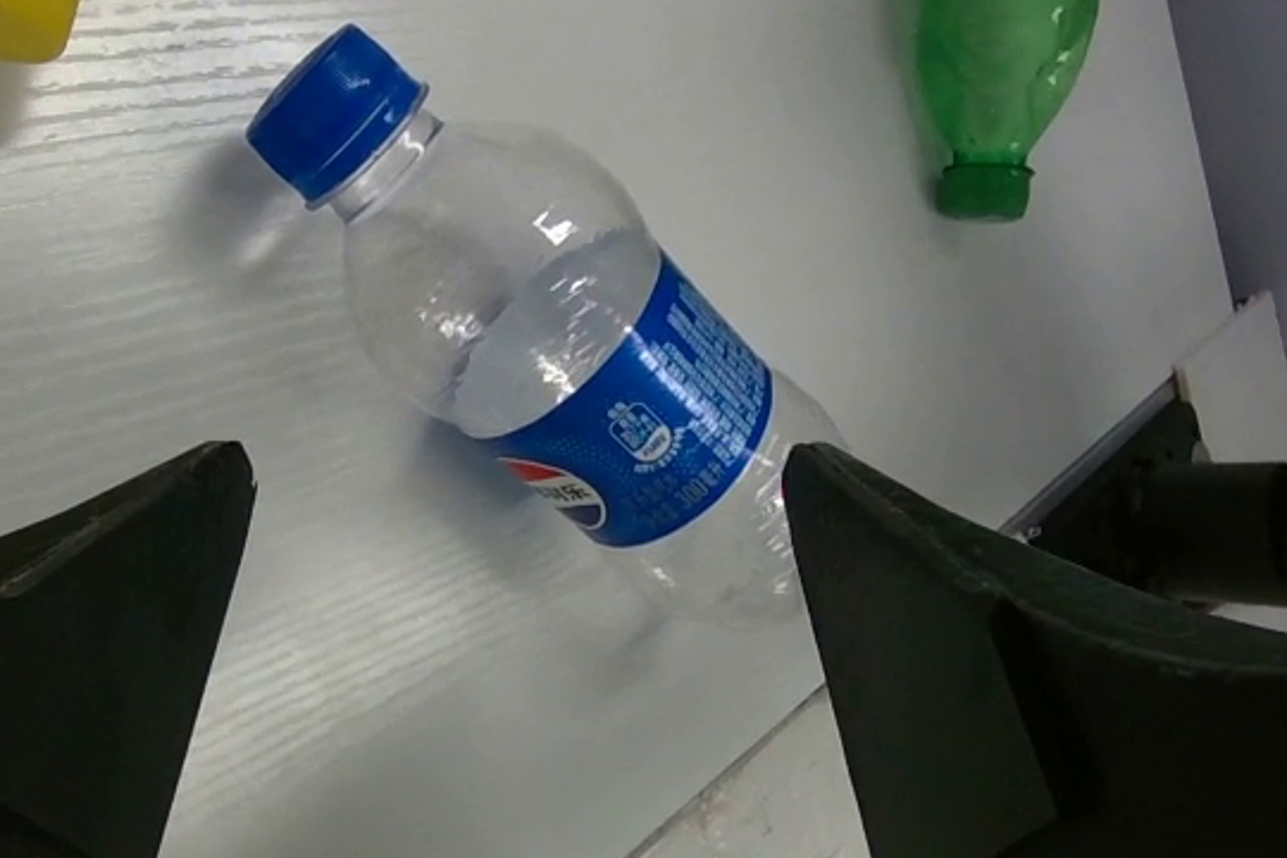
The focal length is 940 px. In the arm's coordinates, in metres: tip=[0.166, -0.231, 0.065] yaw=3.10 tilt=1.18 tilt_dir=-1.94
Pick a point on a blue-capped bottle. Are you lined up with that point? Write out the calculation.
Blue-capped bottle: pixel (592, 370)
Going straight down, the gripper lands at: (342, 476)
Gap right in the picture ~ 0.025 m
Gap up in the picture ~ 0.018 m
Picture right, in the arm's axes = (cos(yaw), sin(yaw)) = (cos(3.10), sin(3.10)) = (-0.999, 0.042)
Picture up, in the arm's axes = (-sin(yaw), cos(yaw)) = (-0.042, -0.999)
Move = gap right * picture right + gap up * picture up = 0.025 * (-0.999, 0.042) + 0.018 * (-0.042, -0.999) = (-0.026, -0.017) m
New position = tip + move = (0.166, -0.231) + (-0.026, -0.017) = (0.140, -0.248) m
Distance to move = sqrt((-0.026)**2 + (-0.017)**2) = 0.031 m
Lined up (within 0.02 m)? 0.031 >= 0.02, so no
